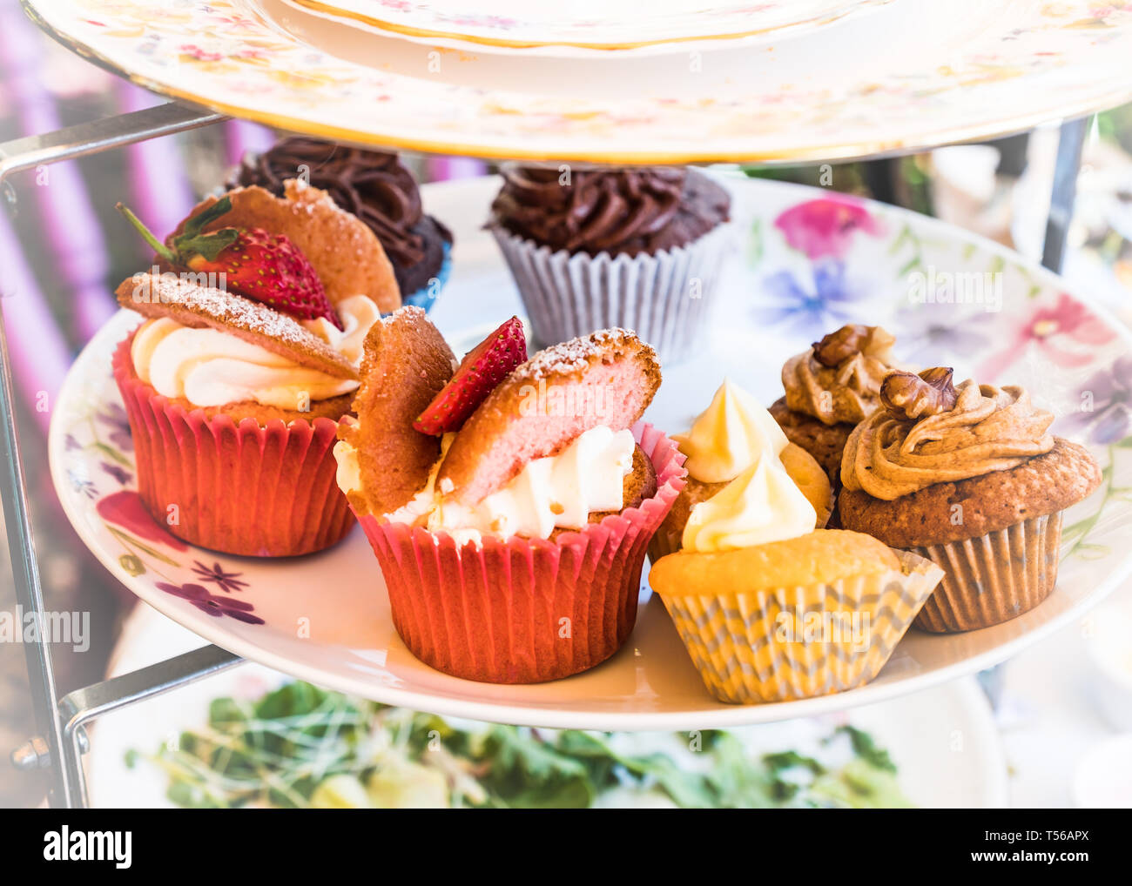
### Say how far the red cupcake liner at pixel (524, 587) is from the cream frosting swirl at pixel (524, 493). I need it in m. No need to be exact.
0.02 m

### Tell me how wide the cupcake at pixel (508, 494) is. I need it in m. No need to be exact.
0.07 m

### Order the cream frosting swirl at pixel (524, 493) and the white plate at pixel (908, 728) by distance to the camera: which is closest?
the cream frosting swirl

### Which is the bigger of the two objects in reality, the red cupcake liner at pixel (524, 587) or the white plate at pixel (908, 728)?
the white plate

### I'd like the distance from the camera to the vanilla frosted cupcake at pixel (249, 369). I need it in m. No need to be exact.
0.38 m

